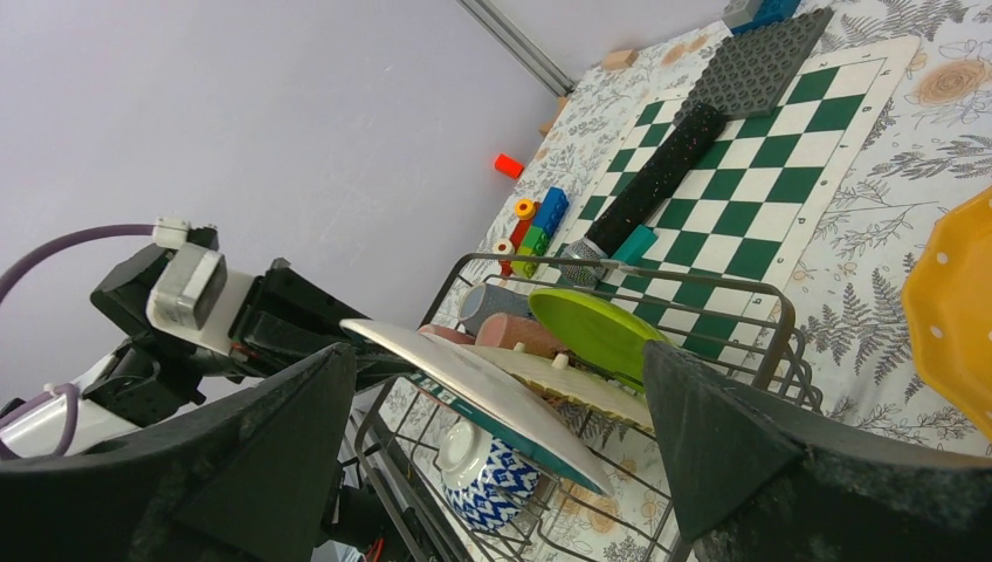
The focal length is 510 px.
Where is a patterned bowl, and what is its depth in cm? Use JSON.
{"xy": [487, 477], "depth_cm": 43.1}
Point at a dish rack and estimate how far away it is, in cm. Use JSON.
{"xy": [779, 351], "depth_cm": 24.0}
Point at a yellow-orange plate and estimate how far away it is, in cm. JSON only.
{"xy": [949, 283], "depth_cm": 28.8}
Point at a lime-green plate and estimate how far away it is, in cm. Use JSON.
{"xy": [611, 322], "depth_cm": 31.9}
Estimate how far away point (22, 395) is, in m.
0.704
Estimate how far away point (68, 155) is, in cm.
68.2
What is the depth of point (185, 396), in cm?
41.0
